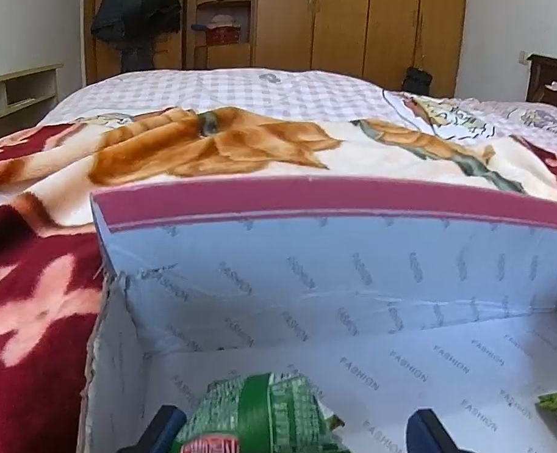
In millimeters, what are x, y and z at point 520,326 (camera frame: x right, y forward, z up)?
(154, 194, -55)

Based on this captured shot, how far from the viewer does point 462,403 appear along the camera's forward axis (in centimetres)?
14.9

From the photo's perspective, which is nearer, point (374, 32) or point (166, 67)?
point (374, 32)

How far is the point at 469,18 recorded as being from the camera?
240.4cm

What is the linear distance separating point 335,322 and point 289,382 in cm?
6.9

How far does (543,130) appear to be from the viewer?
3.158ft

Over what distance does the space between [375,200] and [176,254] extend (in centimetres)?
7.5

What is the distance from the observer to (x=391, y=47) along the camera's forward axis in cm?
257.4

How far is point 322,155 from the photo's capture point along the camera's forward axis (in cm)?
49.0

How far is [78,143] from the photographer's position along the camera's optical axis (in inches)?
15.45

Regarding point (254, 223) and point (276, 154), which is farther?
point (276, 154)

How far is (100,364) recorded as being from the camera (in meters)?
0.105

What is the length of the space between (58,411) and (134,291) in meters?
0.062

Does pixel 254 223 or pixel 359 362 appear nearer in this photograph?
pixel 254 223

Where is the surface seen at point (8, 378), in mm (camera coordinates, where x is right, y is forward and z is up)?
(-131, 133, -63)

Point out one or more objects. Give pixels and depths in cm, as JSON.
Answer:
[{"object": "green sachet", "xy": [255, 438], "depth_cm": 9.0}, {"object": "bed", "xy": [249, 87], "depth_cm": 82.3}, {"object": "pink-edged lid", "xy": [359, 206], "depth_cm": 13.4}]

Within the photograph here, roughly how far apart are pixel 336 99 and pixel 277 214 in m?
0.729

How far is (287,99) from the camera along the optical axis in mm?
773
